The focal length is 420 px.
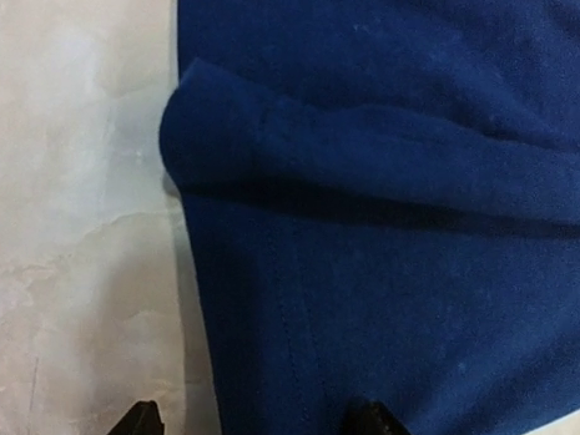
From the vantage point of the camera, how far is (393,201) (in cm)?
10.5

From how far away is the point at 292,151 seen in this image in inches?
3.88

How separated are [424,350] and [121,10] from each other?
12.5 cm

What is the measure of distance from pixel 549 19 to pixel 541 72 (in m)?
0.02

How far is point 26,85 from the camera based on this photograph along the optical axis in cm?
9.8

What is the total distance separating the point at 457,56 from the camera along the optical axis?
0.11 m

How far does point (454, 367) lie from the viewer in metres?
0.10

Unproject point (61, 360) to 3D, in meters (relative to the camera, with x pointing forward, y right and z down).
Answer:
(0.096, -0.059, 0.038)

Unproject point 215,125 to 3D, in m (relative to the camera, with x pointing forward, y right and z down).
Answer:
(0.099, -0.018, -0.022)

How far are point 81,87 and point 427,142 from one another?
93mm

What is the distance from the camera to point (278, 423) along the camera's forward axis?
99 mm

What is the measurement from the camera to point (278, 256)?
0.10m

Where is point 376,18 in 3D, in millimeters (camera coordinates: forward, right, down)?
(109, 25, -56)

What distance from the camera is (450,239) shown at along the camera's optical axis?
0.11 meters

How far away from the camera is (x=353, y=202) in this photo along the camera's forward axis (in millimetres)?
104

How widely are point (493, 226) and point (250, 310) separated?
0.228ft

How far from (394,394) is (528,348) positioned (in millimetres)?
43

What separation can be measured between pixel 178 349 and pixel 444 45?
110 mm
